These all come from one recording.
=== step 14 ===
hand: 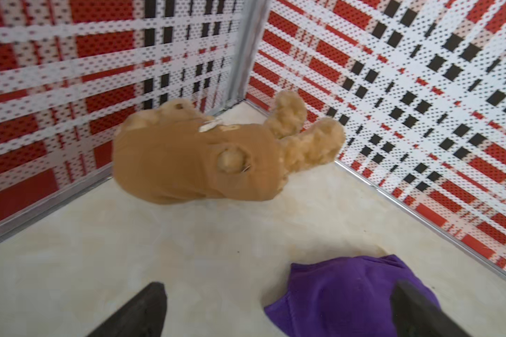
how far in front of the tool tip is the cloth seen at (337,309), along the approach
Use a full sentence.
The remaining forward travel before the fingers are even with the cloth seen at (337,309) is 94 millimetres.
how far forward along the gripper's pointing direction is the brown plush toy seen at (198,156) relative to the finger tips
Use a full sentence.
For the fingertips to be even with the brown plush toy seen at (198,156), the arm must advance 176 millimetres.
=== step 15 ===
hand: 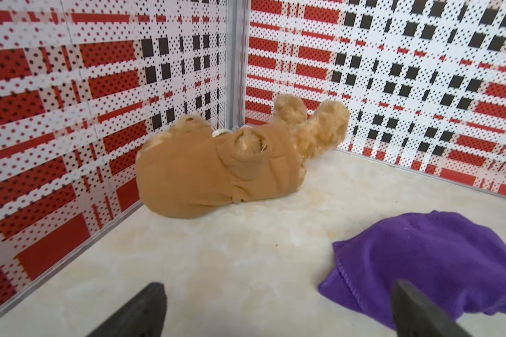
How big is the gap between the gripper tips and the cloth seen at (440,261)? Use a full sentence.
Right now, the cloth seen at (440,261) is 194 millimetres from the gripper tips.
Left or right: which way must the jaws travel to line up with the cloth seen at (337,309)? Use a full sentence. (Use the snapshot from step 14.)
Compared with the jaws, the cloth seen at (337,309) is off to the right.
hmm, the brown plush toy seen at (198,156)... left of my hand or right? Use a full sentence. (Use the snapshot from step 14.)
Relative to my fingers, the brown plush toy seen at (198,156) is on my left.
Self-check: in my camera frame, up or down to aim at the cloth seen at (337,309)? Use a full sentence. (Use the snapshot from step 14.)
In the gripper's camera frame, the direction toward the cloth seen at (337,309) is down.
